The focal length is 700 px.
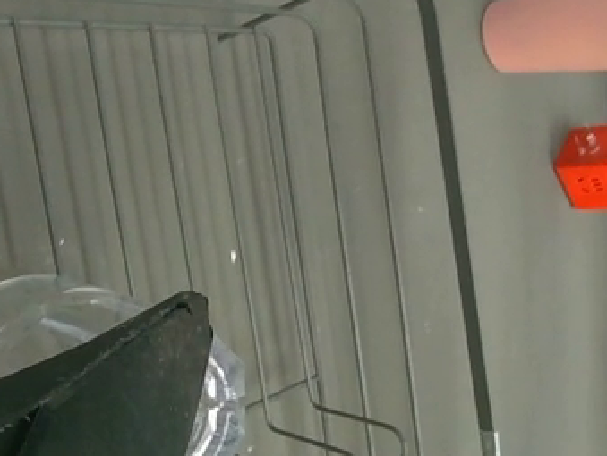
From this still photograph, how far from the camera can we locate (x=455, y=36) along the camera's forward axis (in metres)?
0.532

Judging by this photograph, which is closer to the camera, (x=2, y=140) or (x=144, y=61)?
(x=2, y=140)

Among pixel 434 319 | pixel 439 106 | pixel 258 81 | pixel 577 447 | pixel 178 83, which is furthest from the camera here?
pixel 577 447

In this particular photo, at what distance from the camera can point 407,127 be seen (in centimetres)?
49.0

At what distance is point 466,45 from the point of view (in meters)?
0.542

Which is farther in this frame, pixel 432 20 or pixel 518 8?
pixel 518 8

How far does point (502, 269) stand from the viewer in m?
0.576

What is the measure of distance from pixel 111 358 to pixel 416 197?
1.322 feet

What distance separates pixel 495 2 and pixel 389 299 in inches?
10.64

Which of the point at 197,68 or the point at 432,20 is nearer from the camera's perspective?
the point at 432,20

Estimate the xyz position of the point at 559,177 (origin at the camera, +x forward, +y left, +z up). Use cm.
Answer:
(64.7, -24.6, 4.8)

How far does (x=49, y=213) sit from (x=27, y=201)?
0.033 ft

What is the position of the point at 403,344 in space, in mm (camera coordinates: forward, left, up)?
(485, -70, -81)

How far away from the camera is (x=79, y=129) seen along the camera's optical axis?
32.9 cm

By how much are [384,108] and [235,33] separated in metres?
0.128

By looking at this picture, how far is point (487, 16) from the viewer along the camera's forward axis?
0.554 metres

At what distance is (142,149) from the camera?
350mm

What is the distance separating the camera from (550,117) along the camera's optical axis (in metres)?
0.639

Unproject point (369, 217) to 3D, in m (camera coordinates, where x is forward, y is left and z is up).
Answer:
(0.462, -0.044, 0.007)

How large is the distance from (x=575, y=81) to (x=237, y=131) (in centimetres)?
43.5

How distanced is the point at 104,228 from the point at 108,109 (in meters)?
0.055

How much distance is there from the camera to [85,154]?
1.084 ft

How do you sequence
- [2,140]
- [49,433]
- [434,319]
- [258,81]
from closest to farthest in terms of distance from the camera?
[49,433]
[2,140]
[258,81]
[434,319]
